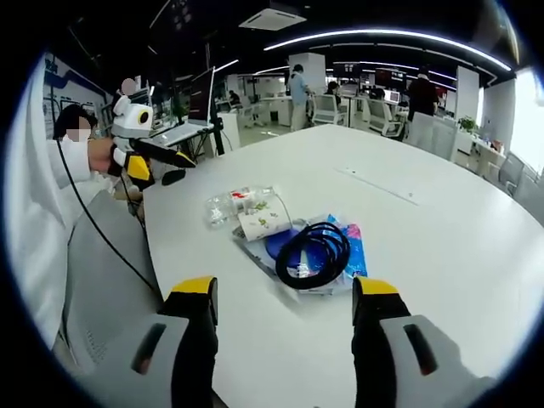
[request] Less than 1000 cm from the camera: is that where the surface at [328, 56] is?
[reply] Yes.
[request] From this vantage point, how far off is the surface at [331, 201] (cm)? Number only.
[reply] 42.4
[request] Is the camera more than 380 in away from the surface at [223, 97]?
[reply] No.
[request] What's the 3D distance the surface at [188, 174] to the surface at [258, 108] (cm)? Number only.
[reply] 474.1
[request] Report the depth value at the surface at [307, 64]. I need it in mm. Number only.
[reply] 4579
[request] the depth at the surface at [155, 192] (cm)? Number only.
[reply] 53.0
